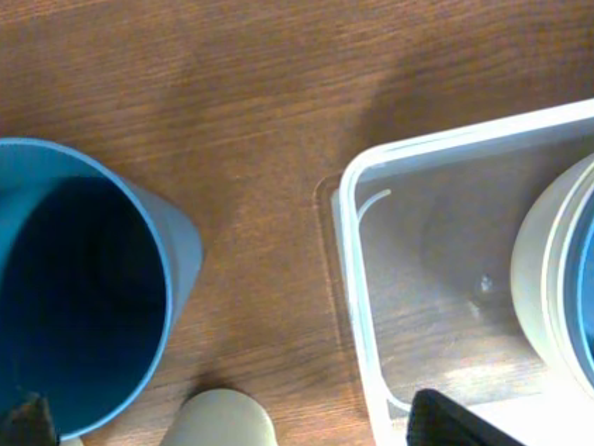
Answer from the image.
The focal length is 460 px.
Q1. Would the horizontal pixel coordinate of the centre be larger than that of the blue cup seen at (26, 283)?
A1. yes

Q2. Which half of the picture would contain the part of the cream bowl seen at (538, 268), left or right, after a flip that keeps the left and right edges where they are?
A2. right

